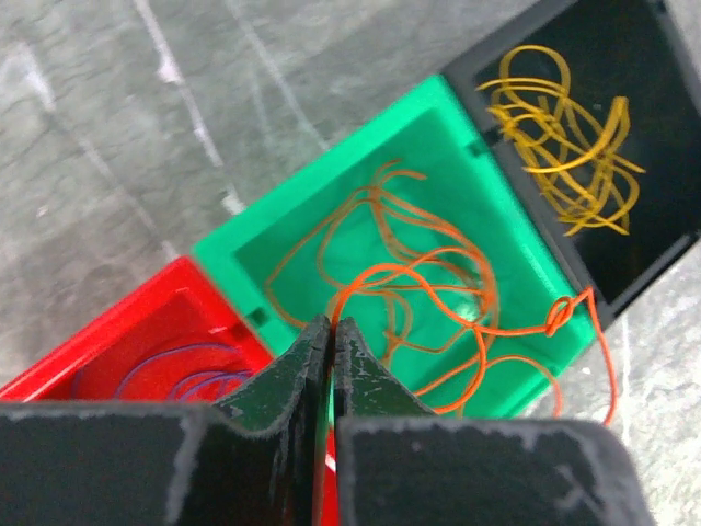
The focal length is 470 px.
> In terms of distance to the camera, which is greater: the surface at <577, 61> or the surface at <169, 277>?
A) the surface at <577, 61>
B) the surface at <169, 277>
A)
